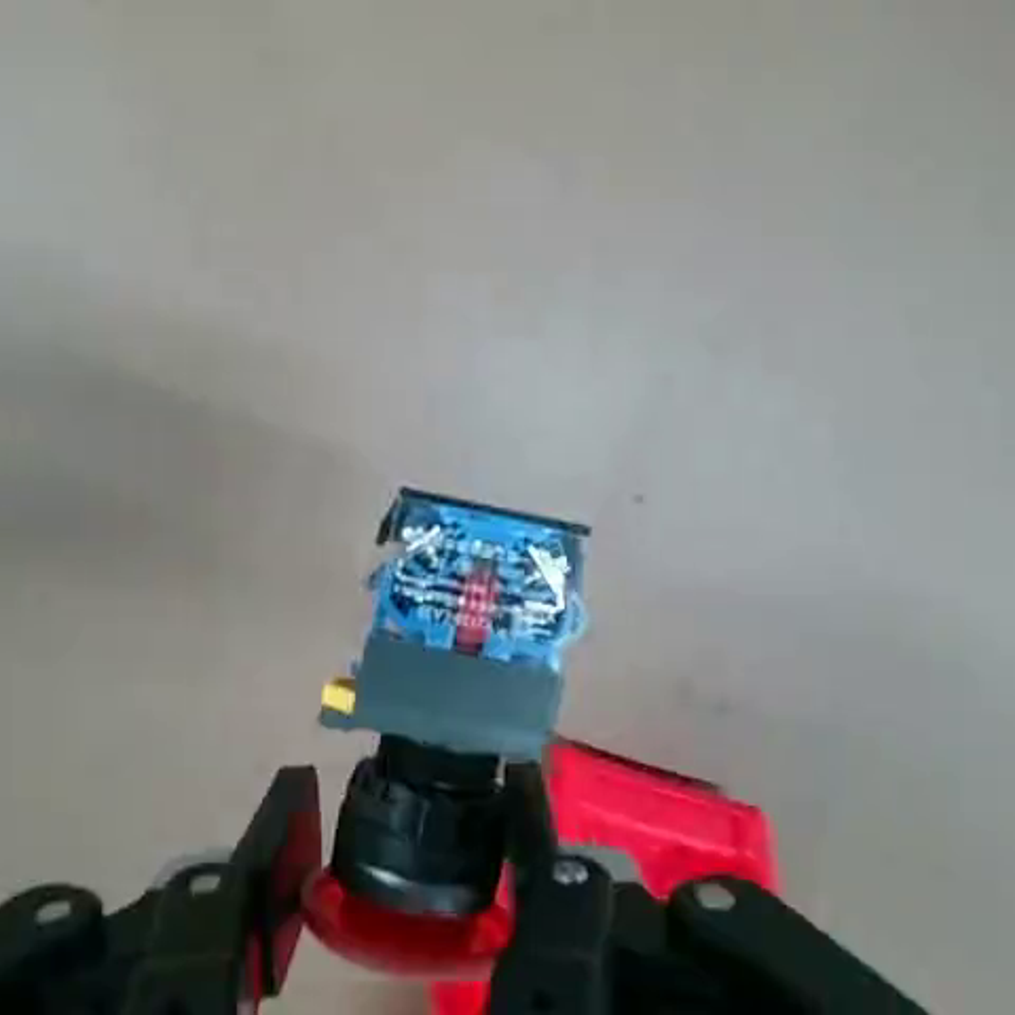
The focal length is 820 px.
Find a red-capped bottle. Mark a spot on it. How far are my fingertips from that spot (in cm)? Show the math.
Where the fingertips would meet: at (414, 798), depth ≈ 15.6 cm
Red-capped bottle: at (440, 815), depth ≈ 12.7 cm
Ahead = object depth - fingertip depth = 12.7 - 15.6 = -2.9 cm
Right of the fingertips ≈ 0.6 cm
Down from the fingertips ≈ -0.7 cm
Total distance = sqrt(ahead^2 + right^2 + down^2) = sqrt((-2.9)^2 + 0.6^2 + (-0.7)^2) = 3.0 cm
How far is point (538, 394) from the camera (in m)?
0.359
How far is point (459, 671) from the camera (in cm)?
13.2
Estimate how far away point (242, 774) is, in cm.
37.1
